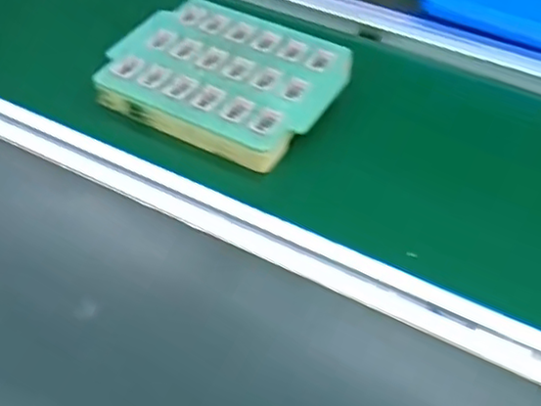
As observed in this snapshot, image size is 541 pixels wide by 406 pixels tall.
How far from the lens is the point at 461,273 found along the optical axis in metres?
0.634

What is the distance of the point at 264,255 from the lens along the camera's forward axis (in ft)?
1.695

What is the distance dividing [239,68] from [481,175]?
26.0cm

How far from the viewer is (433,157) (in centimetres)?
63.4

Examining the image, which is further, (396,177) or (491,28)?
(491,28)

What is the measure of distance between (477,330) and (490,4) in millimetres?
441

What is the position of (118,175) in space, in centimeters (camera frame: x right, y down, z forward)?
(-13.6, -2.5, 56.9)

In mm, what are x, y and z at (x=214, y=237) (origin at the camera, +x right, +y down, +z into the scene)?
(-46, 28, 523)

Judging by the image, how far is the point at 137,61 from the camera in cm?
63.7

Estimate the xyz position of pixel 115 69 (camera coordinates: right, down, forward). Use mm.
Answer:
(-154, -132, 629)

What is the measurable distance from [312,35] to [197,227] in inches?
10.77

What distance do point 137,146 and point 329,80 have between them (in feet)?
0.714

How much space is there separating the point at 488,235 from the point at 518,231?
0.089 ft

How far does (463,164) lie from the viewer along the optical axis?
2.067ft

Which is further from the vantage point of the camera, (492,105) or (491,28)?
(491,28)

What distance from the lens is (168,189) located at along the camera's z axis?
0.560 metres

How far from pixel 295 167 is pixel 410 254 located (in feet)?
0.470

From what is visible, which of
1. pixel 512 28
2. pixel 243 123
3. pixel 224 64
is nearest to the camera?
pixel 243 123

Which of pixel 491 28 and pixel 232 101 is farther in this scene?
pixel 491 28

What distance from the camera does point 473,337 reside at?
18.61 inches

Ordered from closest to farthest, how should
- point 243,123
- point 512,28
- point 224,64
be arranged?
point 243,123 → point 224,64 → point 512,28

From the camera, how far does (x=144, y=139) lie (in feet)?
2.256

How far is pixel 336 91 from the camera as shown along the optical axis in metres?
0.624
